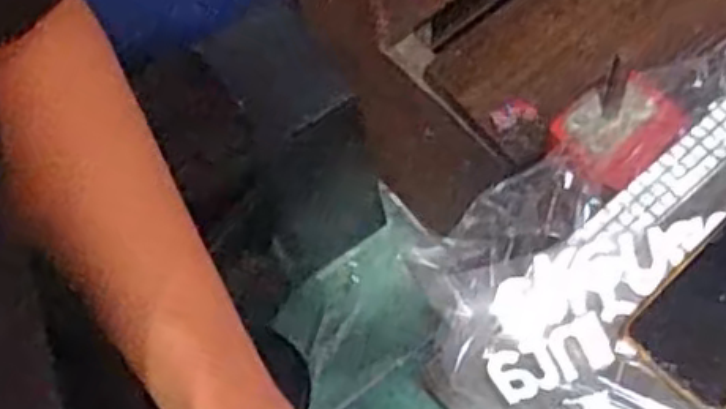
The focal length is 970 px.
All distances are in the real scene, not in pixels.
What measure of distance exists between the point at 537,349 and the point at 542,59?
0.625 meters

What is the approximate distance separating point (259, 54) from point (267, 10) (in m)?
0.055

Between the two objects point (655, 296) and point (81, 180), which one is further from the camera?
point (655, 296)

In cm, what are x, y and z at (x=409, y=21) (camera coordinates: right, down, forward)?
(5.6, -21.9, 116.6)

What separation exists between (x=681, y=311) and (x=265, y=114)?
757 mm

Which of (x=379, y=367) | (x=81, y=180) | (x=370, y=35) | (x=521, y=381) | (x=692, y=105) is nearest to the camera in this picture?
(x=81, y=180)

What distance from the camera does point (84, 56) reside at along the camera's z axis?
1.444ft

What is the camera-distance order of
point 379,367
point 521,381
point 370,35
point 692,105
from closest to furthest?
1. point 521,381
2. point 692,105
3. point 370,35
4. point 379,367

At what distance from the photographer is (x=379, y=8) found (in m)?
1.120

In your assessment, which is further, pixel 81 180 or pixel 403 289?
pixel 403 289

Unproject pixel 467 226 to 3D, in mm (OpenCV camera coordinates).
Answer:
(62, 13, 574)

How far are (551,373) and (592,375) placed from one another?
0.025 m

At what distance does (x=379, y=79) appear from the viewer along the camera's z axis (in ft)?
3.949

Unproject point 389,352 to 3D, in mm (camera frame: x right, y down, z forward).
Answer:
(40, 226, 1488)

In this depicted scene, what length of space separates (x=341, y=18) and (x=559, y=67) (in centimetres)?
26.5

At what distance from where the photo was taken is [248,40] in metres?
1.195

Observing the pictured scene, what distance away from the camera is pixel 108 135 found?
1.473 ft

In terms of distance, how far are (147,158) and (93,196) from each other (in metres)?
0.033

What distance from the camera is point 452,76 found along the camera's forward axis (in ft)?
3.860

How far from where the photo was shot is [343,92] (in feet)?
4.046

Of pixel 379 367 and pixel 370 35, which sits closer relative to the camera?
pixel 370 35

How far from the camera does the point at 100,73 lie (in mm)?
447

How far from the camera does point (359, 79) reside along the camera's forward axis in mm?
1216
